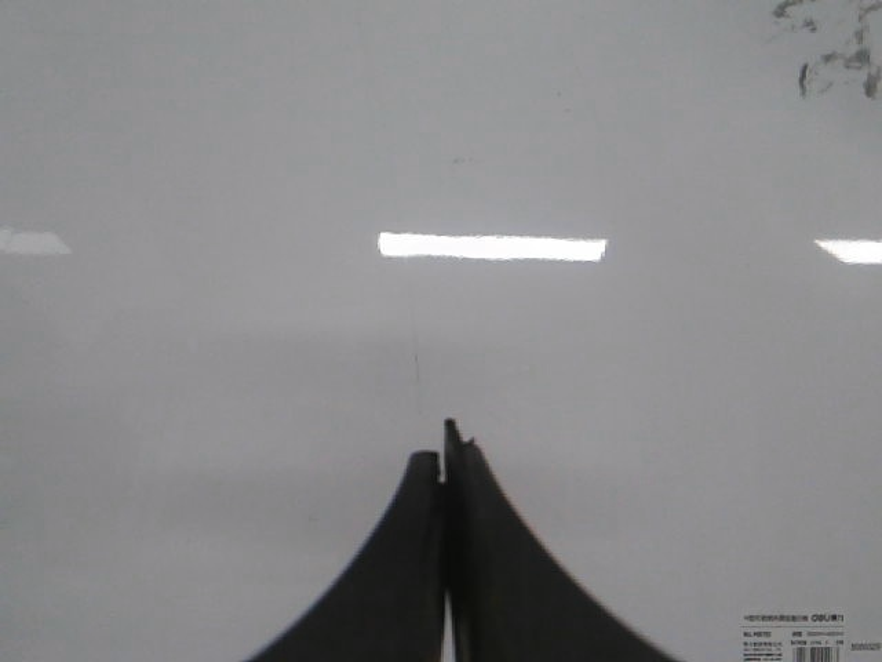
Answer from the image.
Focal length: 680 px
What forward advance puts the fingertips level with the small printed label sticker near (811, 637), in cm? 13.6
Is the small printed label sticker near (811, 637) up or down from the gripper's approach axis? down
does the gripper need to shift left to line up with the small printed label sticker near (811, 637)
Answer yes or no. No.
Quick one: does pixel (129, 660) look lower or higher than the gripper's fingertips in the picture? Lower.
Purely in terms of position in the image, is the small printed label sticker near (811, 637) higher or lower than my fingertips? Lower.
